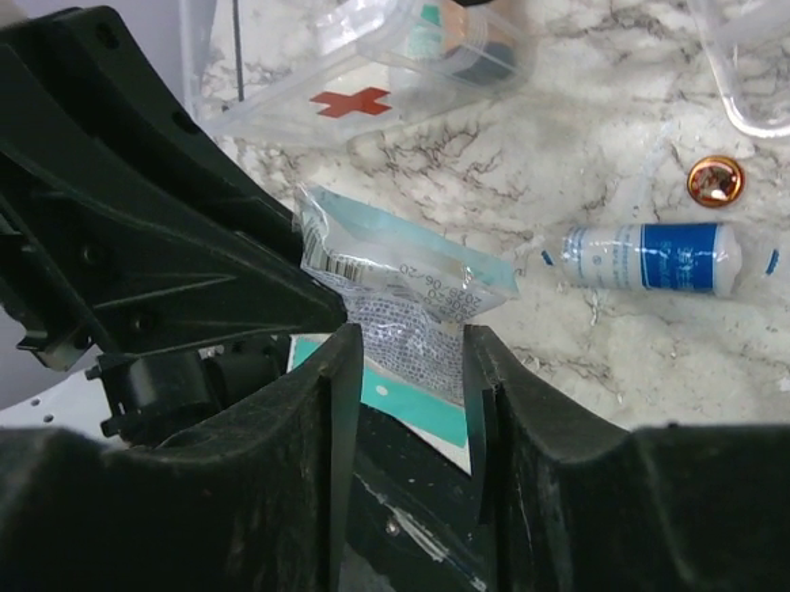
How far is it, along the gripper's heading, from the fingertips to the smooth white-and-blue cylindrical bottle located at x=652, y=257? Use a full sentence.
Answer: The forward offset of the smooth white-and-blue cylindrical bottle located at x=652, y=257 from the gripper's fingertips along the gripper's pointing direction is 8.7 cm.
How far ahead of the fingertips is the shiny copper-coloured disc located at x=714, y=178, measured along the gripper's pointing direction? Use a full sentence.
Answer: Measured along the approach axis, the fingertips are short of the shiny copper-coloured disc located at x=714, y=178 by 11.9 cm.
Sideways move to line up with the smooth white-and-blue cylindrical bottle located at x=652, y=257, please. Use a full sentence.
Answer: The side-to-side move that centers the gripper on the smooth white-and-blue cylindrical bottle located at x=652, y=257 is 11.3 cm right.
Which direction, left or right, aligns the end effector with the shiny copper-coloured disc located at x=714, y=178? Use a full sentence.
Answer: Aligning the TCP with the shiny copper-coloured disc located at x=714, y=178 requires a shift to the right.
